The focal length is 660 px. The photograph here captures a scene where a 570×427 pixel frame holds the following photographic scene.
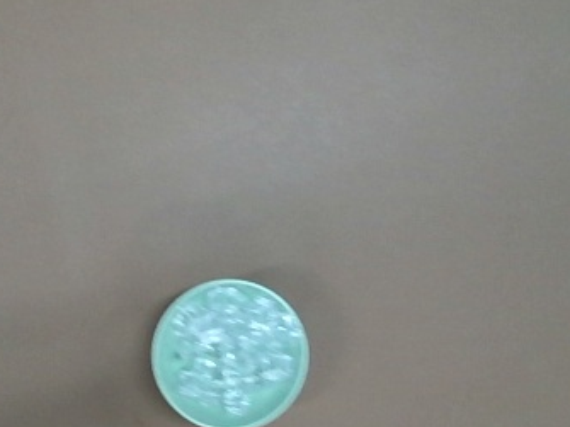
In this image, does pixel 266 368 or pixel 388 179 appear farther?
pixel 388 179

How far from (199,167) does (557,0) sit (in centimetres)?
38.0

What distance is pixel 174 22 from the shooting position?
2.002ft

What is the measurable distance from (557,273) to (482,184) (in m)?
0.115

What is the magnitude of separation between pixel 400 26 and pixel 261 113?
0.157 meters

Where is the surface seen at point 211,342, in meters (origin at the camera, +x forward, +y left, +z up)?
(0.589, 0.066, -0.116)

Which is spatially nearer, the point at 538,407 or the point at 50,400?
the point at 50,400

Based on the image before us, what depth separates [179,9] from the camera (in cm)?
61.1

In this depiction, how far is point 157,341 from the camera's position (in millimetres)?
566

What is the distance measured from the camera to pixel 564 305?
2.189 feet

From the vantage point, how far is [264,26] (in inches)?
24.47

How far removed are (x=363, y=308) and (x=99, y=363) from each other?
25.6cm

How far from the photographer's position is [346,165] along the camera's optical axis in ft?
2.084

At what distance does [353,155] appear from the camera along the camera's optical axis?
2.086 ft

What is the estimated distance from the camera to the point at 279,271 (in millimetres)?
629

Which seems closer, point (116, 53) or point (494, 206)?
point (116, 53)

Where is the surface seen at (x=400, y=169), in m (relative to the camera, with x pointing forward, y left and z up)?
(0.642, -0.109, 0.042)

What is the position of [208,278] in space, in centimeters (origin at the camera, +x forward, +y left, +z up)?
(62.1, 7.3, -6.1)

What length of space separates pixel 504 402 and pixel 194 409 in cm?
30.5

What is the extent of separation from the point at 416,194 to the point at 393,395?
195 mm

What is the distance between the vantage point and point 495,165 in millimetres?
654
